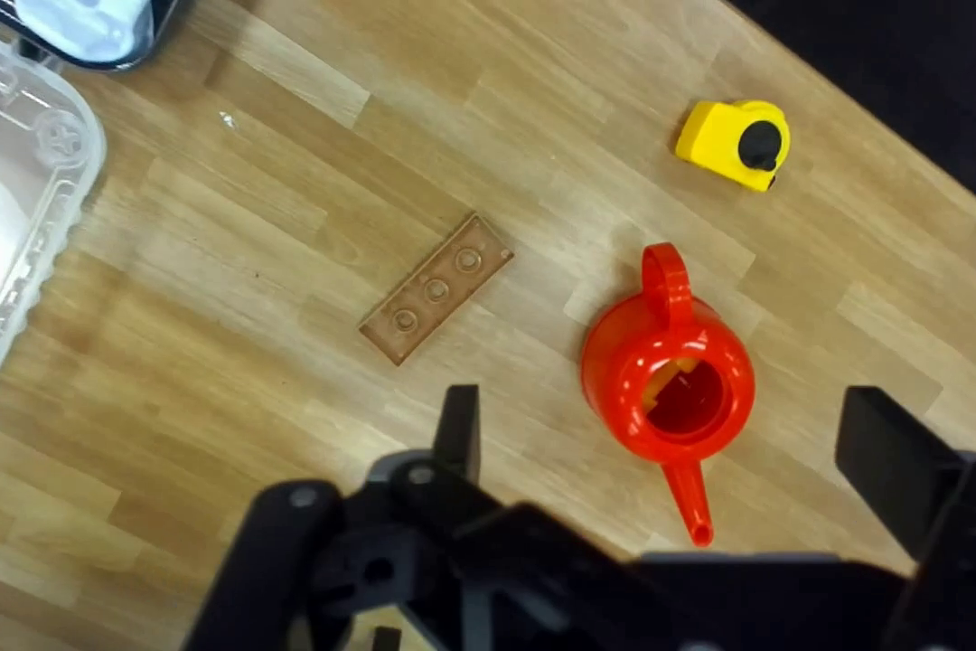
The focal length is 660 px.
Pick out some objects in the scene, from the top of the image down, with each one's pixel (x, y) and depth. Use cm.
1. yellow tape measure: [746, 143]; 42.5 cm
2. brown rectangular block: [473, 253]; 46.0 cm
3. red plastic teapot: [668, 378]; 46.0 cm

